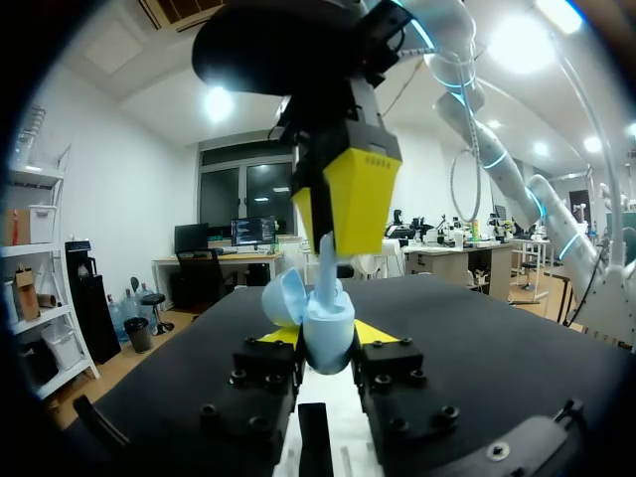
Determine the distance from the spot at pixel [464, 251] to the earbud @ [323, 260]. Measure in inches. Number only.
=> 66.1
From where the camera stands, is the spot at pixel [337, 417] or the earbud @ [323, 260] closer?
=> earbud @ [323, 260]
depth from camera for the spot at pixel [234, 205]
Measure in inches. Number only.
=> 112.2
